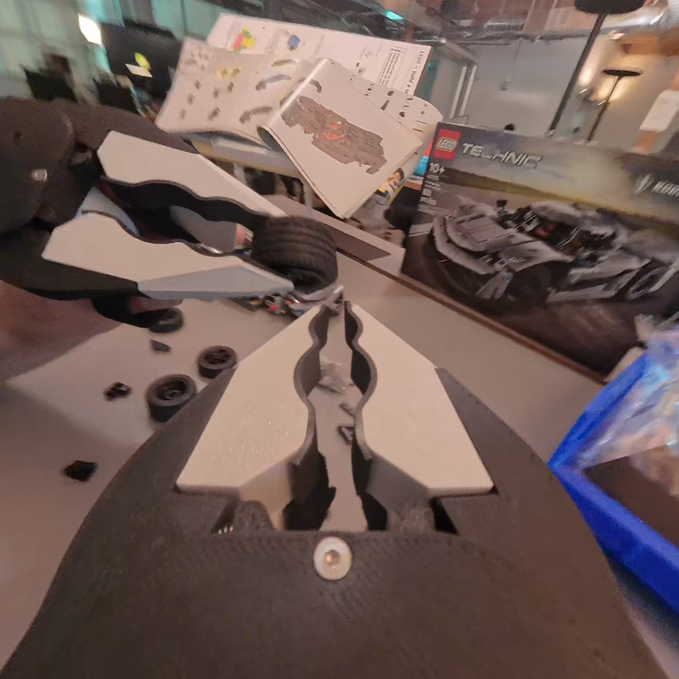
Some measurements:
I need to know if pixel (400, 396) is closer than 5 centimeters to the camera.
Nope.
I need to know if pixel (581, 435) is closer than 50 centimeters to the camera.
Yep.
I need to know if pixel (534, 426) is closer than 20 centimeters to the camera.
Nope.
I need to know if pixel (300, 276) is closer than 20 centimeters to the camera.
Yep.
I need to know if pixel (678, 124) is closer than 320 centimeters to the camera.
Nope.
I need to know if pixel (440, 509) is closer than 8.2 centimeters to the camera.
Yep.
